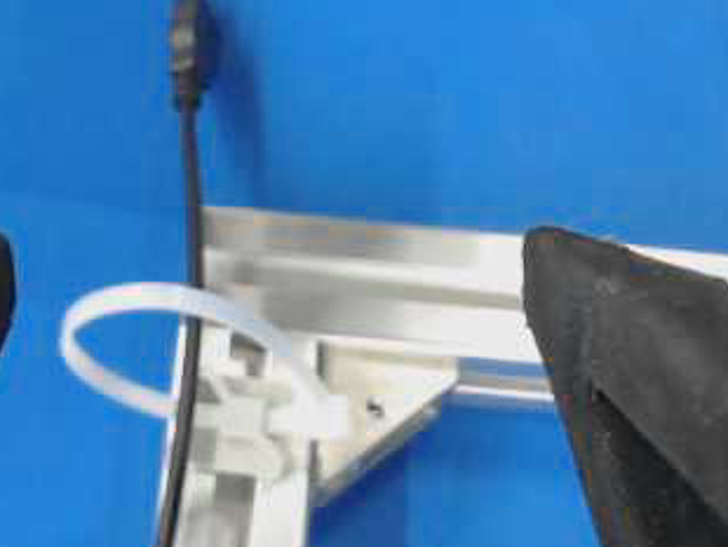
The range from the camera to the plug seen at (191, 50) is 13 inches.
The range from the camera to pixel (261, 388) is 12 inches.
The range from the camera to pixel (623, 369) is 5 inches.
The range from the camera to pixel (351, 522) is 13 inches.
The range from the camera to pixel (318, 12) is 15 inches.
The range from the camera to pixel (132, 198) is 14 inches.
